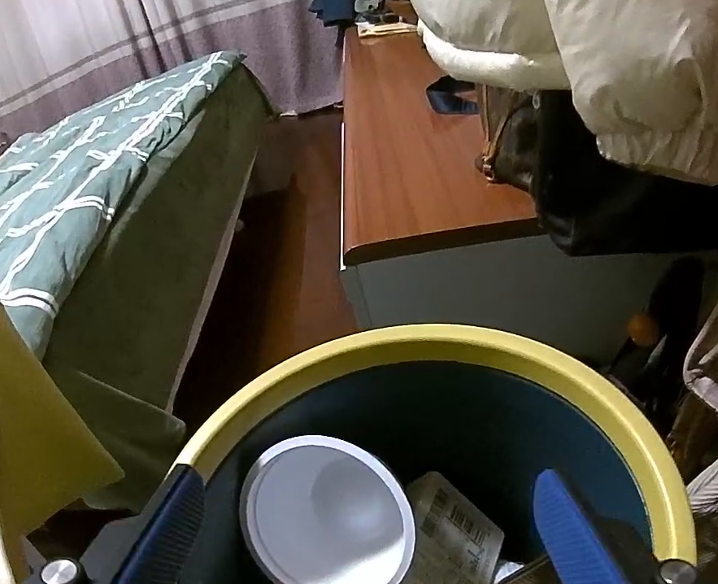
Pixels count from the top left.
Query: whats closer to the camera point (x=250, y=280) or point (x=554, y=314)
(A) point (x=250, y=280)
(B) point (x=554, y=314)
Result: B
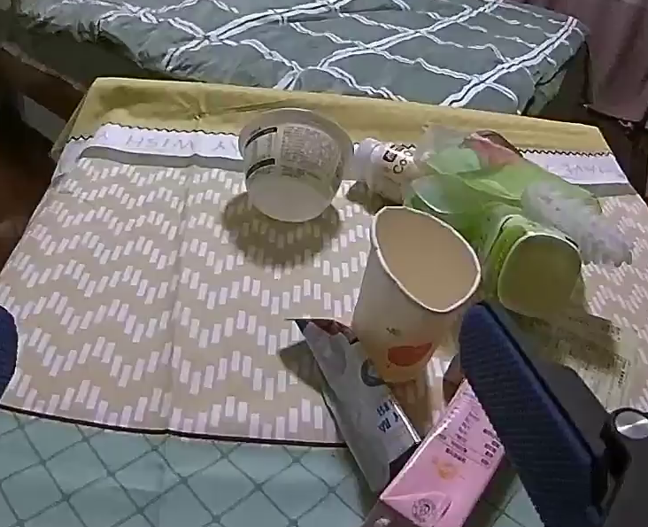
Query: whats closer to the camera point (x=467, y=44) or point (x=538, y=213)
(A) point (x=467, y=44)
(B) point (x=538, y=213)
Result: B
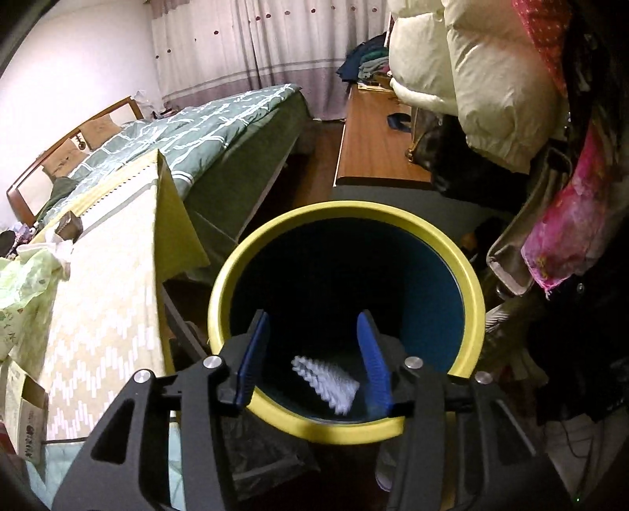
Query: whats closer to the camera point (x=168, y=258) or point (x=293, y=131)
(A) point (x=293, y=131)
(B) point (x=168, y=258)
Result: B
